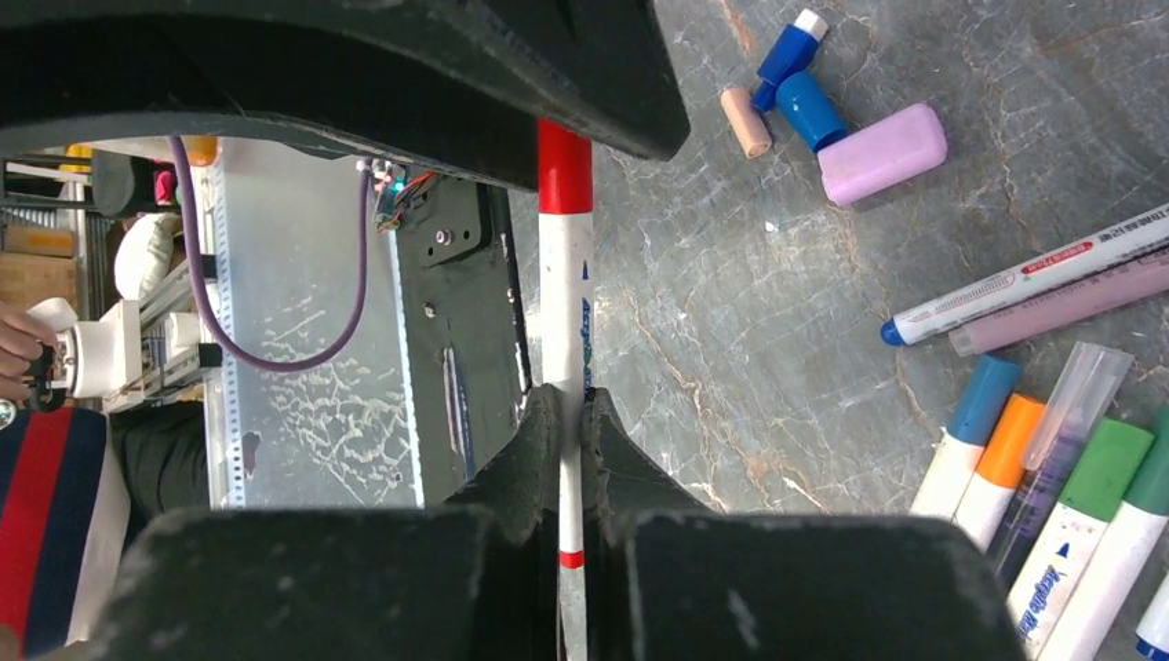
> wondering how long the green cap at (1118, 446) is
30 mm
> i need the depth for the smaller orange cap at (1000, 464)
196 mm
